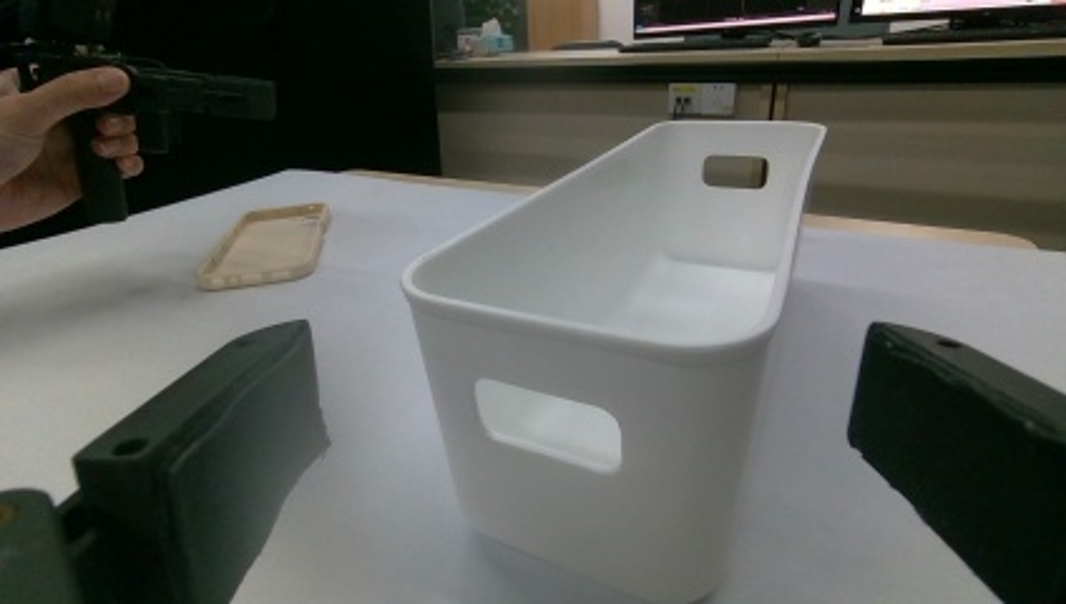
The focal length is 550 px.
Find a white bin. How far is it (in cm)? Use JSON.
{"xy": [597, 305], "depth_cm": 29.3}
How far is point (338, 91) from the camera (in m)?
1.570
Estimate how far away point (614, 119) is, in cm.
157.3
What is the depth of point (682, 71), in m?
1.136
